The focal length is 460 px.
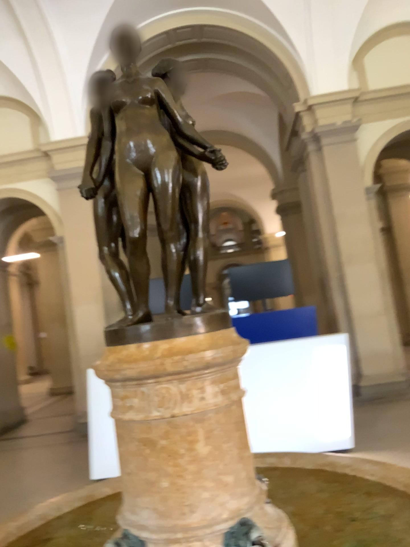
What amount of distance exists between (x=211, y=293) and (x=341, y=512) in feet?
3.42

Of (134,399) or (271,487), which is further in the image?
(271,487)

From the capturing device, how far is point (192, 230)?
1.65 metres

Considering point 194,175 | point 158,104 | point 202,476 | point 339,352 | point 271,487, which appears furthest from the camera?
point 339,352

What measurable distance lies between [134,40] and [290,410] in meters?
4.01

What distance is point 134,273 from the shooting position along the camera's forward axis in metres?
1.45

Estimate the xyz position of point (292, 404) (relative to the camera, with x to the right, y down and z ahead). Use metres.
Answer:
(0.89, 1.35, 4.70)

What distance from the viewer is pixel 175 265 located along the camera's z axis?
58.3 inches

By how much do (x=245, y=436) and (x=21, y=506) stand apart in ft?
3.91

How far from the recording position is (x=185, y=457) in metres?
1.35

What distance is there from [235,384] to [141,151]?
2.57 feet

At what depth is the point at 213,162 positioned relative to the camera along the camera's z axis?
156 cm

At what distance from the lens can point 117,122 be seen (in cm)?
150

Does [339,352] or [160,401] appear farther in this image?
[339,352]

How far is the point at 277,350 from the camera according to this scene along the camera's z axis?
4.71 metres

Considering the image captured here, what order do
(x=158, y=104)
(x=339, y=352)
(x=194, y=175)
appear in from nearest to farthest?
(x=158, y=104)
(x=194, y=175)
(x=339, y=352)

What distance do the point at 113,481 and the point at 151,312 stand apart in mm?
1254

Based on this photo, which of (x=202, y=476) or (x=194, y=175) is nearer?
(x=202, y=476)

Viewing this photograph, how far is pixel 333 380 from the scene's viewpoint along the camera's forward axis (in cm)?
466

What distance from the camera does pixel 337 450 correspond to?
7.51ft

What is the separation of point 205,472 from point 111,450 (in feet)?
3.38

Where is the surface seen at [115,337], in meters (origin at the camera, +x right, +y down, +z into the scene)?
(-0.29, 0.21, 1.49)

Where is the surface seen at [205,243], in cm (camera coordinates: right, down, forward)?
(0, -10, 166)
